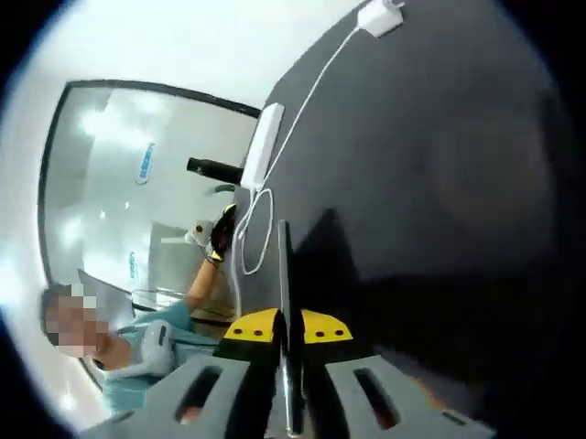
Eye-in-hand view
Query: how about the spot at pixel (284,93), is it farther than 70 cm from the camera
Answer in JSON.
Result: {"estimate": false}
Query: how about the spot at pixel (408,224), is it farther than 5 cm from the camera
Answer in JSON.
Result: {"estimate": true}
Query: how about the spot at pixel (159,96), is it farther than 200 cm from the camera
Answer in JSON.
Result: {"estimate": false}
